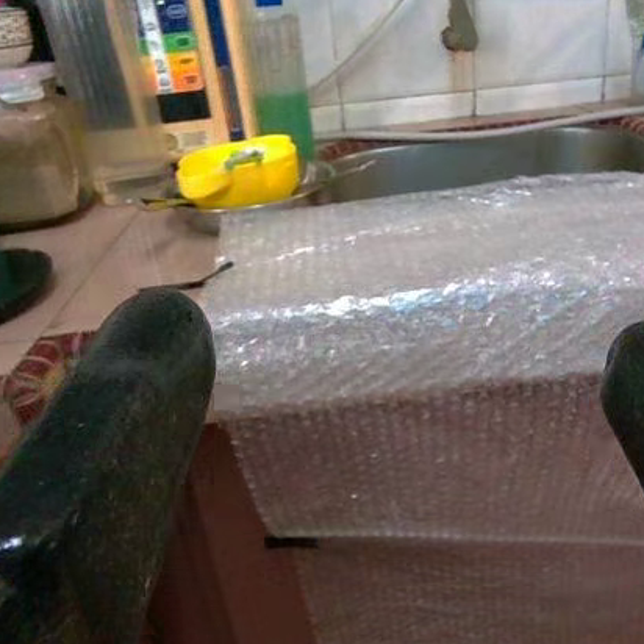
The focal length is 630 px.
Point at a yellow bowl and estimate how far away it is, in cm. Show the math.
Position in the image: (247, 172)
Opposite edges: (178, 186), (298, 162)
Apparent span = √((298 − 178)² + (186 − 162)²) = 122 px
Real span ≈ 10.7 cm
Distance = focal length × real span ÷ apparent span = 630 × 10.7 ÷ 122 = 55.3 cm
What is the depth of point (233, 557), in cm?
56.3
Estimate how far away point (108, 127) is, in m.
0.641
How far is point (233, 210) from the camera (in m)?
0.529
